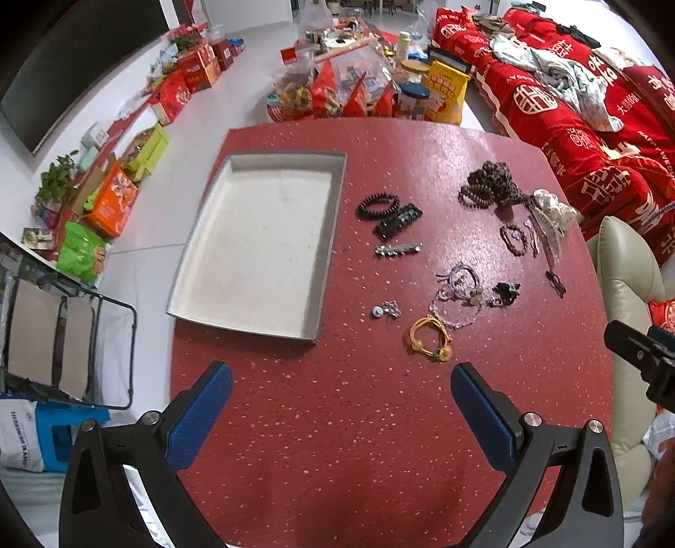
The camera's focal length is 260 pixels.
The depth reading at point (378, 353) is 30 cm.
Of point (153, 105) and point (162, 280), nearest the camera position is point (162, 280).
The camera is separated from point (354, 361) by 30 cm.
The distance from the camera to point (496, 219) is 37 cm.
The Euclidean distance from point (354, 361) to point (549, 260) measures 38 cm.
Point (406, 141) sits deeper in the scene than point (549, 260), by 9 cm.
